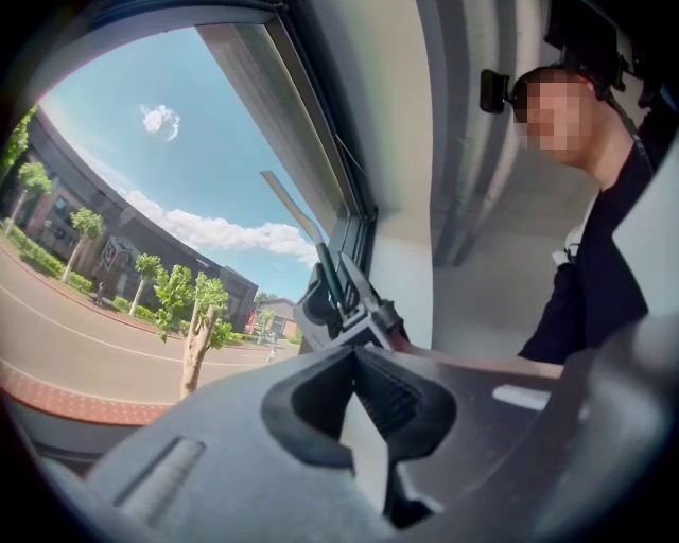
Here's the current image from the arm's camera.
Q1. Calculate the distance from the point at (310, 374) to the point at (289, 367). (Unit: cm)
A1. 1.3

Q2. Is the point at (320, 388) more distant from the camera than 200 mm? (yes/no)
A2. No

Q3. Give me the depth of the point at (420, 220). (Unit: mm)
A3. 668

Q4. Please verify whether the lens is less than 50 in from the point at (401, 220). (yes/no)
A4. Yes

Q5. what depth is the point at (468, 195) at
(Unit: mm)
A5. 754

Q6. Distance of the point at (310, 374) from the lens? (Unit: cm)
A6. 6.8

